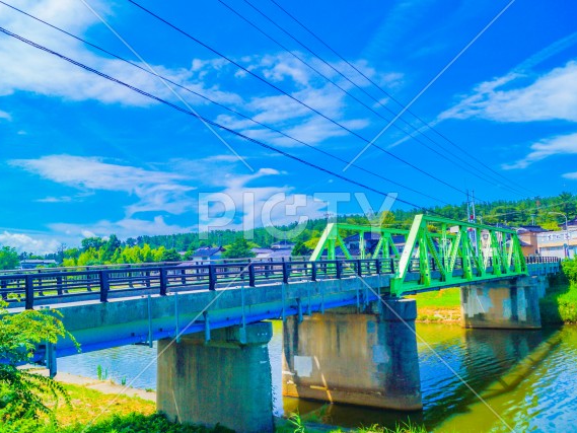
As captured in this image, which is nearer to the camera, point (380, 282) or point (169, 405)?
point (169, 405)

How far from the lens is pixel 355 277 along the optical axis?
831 inches

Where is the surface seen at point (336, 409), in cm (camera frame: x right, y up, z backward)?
(229, -923, -2220)

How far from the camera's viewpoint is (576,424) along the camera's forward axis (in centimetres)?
1864

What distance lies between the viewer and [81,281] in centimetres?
1230

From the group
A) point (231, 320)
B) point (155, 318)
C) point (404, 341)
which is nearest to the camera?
point (155, 318)

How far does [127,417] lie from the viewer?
54.0 ft

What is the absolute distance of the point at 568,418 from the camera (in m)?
19.3

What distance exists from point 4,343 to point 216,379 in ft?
26.1

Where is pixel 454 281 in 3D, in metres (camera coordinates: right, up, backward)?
(11.14, -4.36, -30.90)

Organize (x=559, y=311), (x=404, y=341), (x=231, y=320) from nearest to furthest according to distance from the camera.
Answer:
(x=231, y=320), (x=404, y=341), (x=559, y=311)

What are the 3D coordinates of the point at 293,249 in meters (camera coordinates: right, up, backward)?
(0.87, -5.63, -77.62)

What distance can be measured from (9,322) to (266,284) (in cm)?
975

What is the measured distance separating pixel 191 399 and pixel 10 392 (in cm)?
863

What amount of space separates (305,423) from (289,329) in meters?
5.42

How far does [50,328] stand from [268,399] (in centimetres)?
810

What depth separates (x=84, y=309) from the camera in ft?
34.1

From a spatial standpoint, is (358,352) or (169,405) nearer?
(169,405)

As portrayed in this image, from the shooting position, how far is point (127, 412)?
19122mm

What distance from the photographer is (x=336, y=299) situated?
795 inches

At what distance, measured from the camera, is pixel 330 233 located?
26440 millimetres

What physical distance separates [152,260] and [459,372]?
55124 millimetres

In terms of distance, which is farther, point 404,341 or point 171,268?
point 404,341
